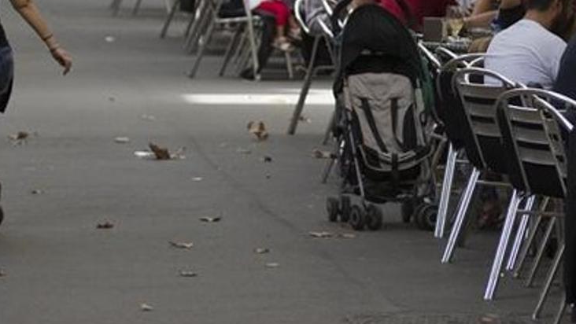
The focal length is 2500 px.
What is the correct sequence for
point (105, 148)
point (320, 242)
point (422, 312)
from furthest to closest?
point (105, 148), point (320, 242), point (422, 312)

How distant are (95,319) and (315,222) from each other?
3.15 meters

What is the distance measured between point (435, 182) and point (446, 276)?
1936 millimetres

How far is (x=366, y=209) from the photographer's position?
498 inches

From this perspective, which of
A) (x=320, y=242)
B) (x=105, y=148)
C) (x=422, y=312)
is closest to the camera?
(x=422, y=312)

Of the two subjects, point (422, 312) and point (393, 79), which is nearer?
point (422, 312)

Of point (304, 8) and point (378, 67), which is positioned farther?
point (304, 8)

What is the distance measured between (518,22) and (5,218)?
3.18 m

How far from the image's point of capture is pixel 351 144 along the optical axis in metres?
12.9

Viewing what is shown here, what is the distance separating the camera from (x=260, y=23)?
20.8 metres

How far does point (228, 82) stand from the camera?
21.0 meters

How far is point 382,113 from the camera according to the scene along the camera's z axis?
42.1ft

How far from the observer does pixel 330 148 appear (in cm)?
1627

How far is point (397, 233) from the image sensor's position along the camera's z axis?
1259 cm

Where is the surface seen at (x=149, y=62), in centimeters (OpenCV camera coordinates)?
(-126, -90, 2273)

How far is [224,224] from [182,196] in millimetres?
1193

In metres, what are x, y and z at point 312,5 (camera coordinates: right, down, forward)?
(0.17, -1.08, 17.30)

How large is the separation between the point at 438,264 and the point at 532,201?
78cm

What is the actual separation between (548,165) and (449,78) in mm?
1538

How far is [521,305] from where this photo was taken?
10336mm

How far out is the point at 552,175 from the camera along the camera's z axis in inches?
392

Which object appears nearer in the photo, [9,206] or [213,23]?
[9,206]

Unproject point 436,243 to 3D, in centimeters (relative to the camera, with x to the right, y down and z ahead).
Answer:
(72, 40, 1218)
